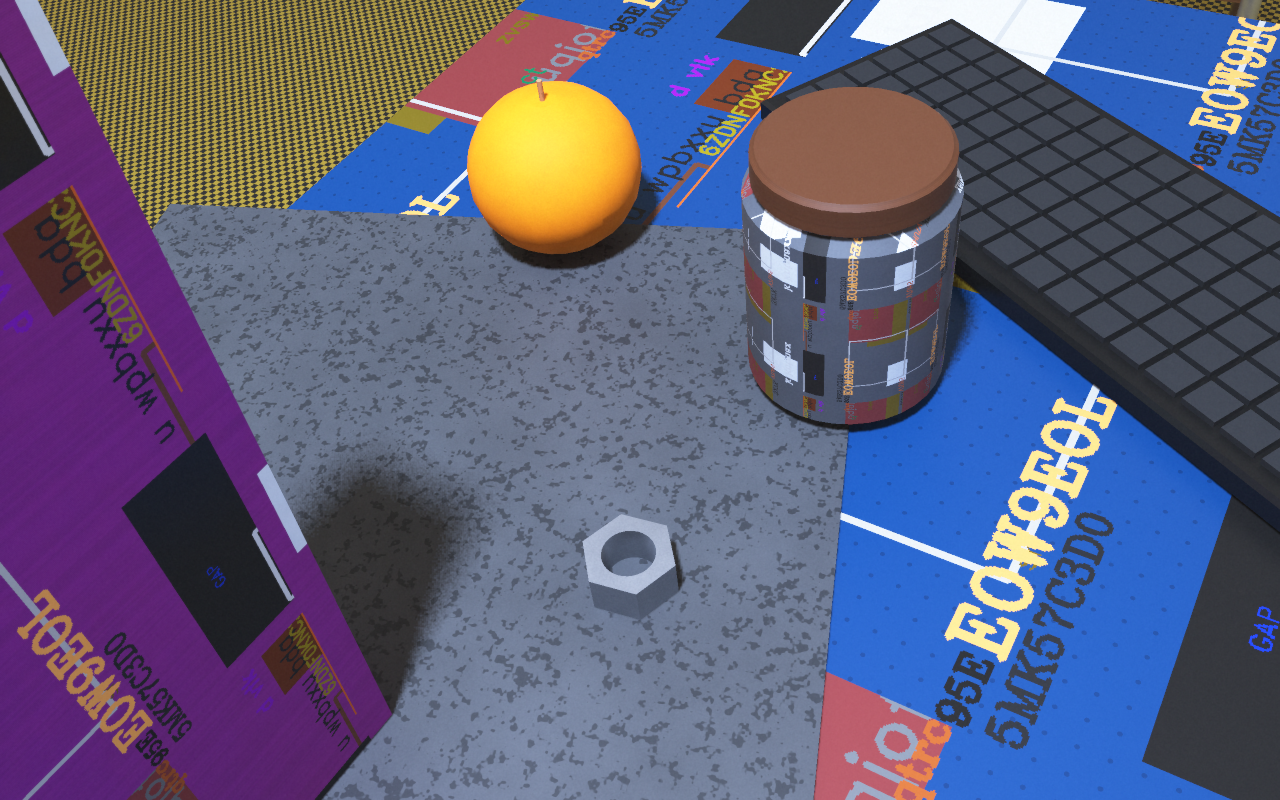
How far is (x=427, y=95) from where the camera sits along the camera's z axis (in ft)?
2.328

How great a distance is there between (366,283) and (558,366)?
4.62 inches

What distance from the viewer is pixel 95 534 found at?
11.46 inches

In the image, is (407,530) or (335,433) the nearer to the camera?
(407,530)

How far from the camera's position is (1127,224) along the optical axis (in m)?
0.551

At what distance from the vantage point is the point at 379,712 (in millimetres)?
427

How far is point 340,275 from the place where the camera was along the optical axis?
604 millimetres

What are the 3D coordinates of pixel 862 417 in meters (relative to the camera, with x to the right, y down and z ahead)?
(0.090, 0.007, 0.496)

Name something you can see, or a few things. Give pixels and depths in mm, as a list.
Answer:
- jar [850,252]: 435 mm

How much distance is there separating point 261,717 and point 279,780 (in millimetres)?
32

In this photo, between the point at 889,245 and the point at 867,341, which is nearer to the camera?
the point at 889,245

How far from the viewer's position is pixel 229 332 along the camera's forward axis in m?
0.583

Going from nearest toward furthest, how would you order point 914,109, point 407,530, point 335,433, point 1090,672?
1. point 1090,672
2. point 914,109
3. point 407,530
4. point 335,433

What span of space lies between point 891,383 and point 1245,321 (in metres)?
0.153

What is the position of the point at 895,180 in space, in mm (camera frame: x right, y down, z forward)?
(90, -77, 430)

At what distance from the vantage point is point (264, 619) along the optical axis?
35.6 centimetres

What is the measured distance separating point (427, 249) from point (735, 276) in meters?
0.156

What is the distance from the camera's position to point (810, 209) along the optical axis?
0.428 metres
